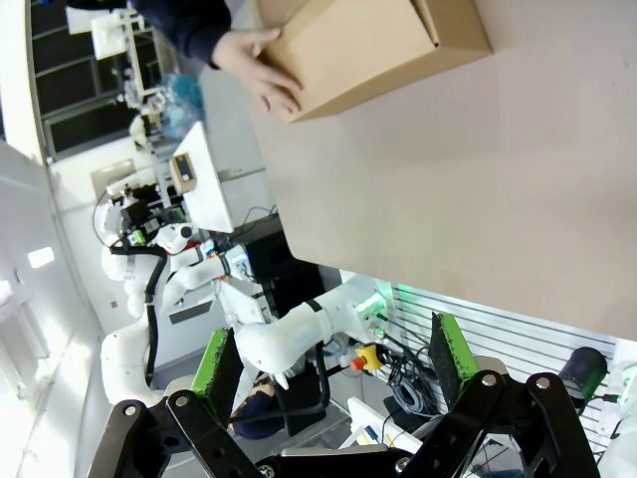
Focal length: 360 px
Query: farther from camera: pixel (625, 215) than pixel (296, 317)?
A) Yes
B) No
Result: B
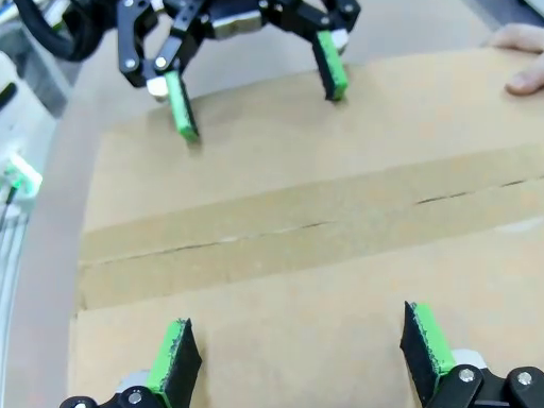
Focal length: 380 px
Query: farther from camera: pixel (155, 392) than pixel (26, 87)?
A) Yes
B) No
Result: B
